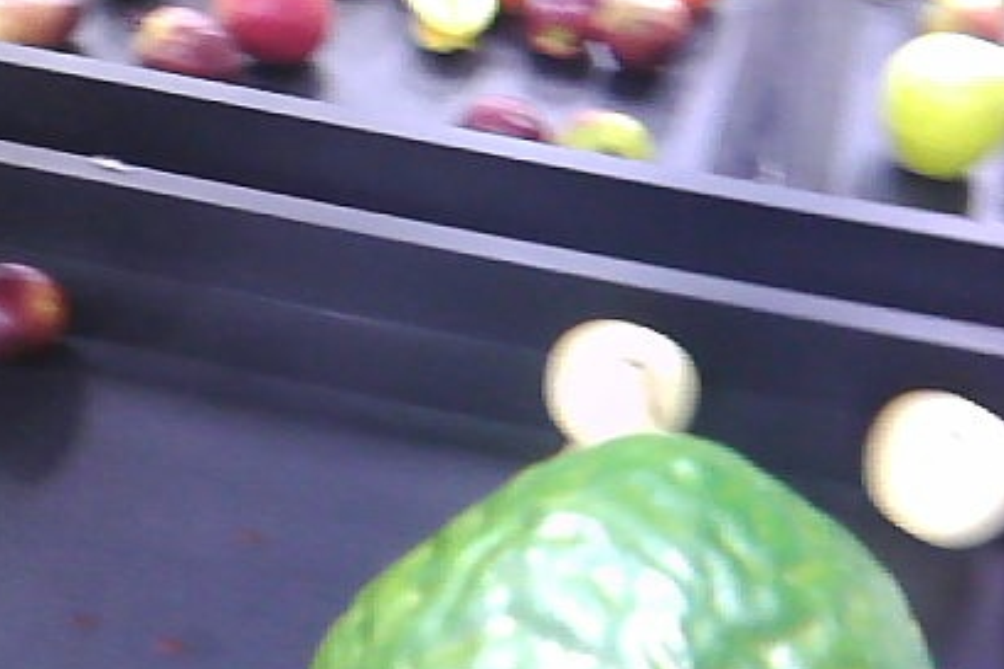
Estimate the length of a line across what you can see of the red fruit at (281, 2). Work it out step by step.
Actual size ≈ 9.7 cm
Edges: (212, 2), (333, 2)
Size in pixels = 333 − 212 = 121 px
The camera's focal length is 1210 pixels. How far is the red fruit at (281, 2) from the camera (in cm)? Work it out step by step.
Distance from the camera = focal length × actual size ÷ size in pixels = 1210 × 9.7 ÷ 121 = 97.0 cm
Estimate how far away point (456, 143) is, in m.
0.87
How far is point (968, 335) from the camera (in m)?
0.77
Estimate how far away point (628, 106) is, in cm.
107.9
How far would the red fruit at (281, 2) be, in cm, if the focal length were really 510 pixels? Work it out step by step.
Distance from the camera = focal length × actual size ÷ size in pixels = 510 × 9.7 ÷ 121 = 40.9 cm
